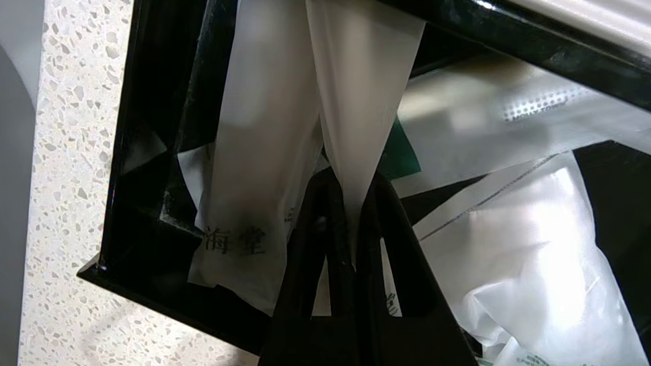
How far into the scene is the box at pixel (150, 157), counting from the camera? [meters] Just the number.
0.158

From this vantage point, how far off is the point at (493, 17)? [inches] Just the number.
3.6

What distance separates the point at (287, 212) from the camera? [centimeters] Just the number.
14.6

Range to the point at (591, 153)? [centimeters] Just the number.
14.5

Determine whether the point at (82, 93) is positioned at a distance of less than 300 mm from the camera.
Yes

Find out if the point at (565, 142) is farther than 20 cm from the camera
No

